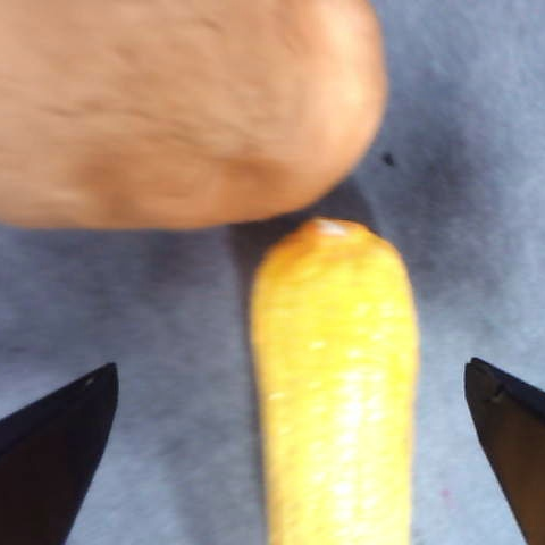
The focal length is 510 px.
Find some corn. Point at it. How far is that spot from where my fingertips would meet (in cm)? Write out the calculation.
Where the fingertips would meet: pixel (293, 377), depth ~ 13.3 cm
Corn: pixel (336, 387), depth ~ 12.1 cm
Ahead = object depth - fingertip depth = 12.1 - 13.3 = -1.2 cm
Right of the fingertips ~ 1.0 cm
Down from the fingertips ~ 0.0 cm
Total distance = sqrt(ahead**2 + right**2 + down**2) = sqrt((-1.2)**2 + 1.0**2 + 0.0**2) = 1.6 cm
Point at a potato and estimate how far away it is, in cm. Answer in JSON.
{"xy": [150, 108], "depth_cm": 9.2}
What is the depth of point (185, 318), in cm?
15.6
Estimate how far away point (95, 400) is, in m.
0.113
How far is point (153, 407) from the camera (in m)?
0.160
